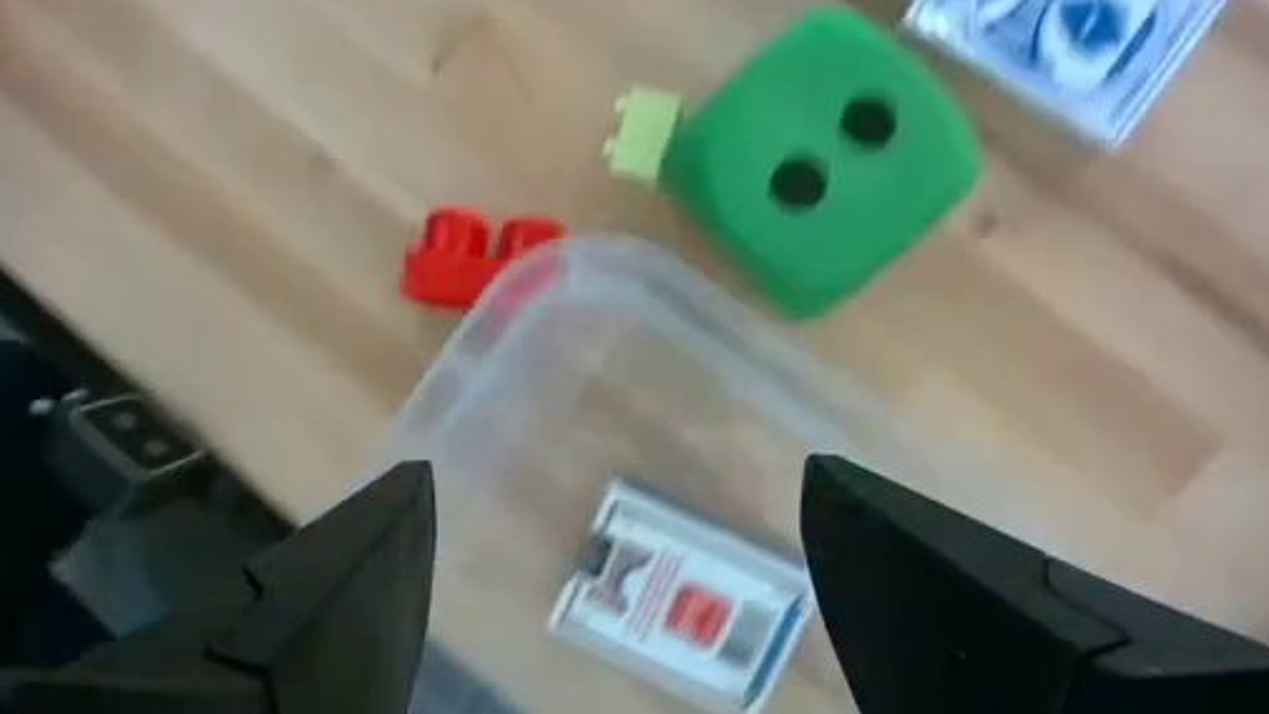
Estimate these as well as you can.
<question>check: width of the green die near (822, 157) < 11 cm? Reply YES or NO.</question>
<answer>YES</answer>
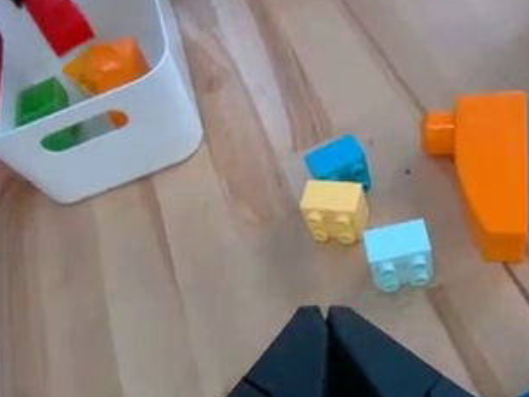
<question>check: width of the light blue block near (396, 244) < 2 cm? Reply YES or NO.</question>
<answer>NO</answer>
